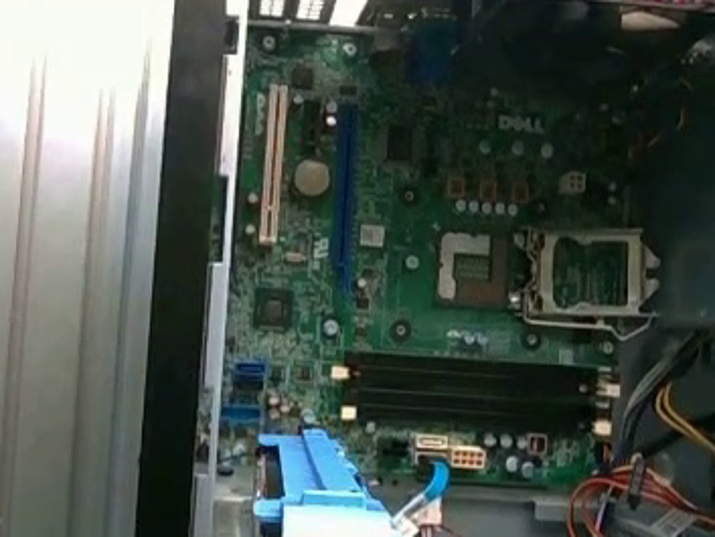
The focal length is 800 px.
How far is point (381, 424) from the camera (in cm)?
44.0
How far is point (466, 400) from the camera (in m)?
0.441
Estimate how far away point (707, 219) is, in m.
0.387
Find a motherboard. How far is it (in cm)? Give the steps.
Location: (440, 264)
Opposite edges: (424, 467), (454, 73)
Size in pixels = sqrt((454 - 424)^2 + (467 - 73)^2) = 395 px
True size: about 21.9 cm
Distance from the camera = focal length * true size / size in pixels = 800 * 21.9 / 395 = 44.4 cm
